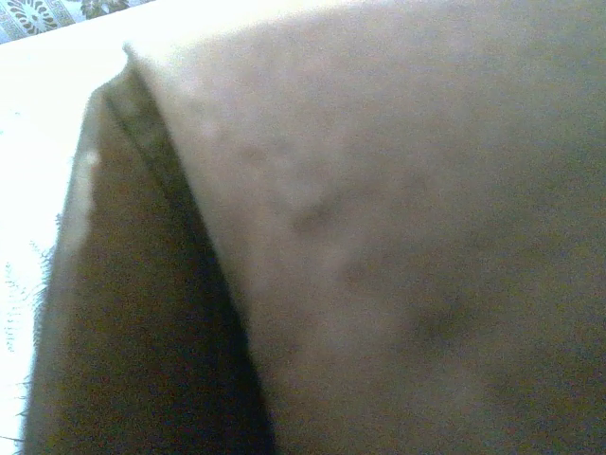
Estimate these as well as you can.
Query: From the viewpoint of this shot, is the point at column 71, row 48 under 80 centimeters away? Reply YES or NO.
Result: YES
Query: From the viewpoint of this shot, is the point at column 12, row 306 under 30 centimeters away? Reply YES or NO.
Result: YES
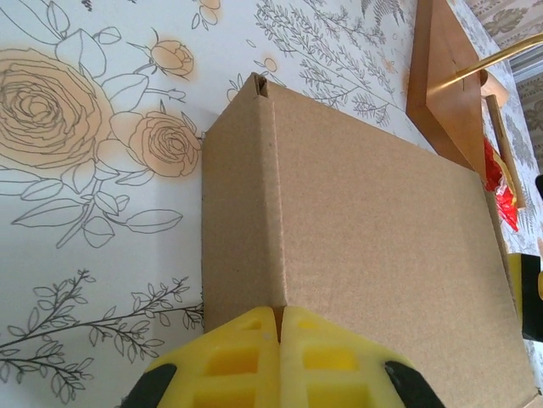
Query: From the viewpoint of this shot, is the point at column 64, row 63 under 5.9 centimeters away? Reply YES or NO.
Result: NO
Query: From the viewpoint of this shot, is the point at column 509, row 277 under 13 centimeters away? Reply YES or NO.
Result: NO
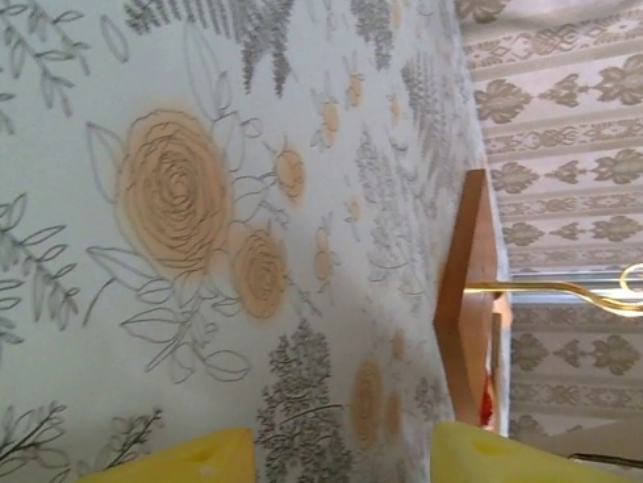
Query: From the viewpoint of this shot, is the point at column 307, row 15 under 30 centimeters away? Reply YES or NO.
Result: YES
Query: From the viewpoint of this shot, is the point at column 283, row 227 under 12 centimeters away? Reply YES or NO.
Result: NO
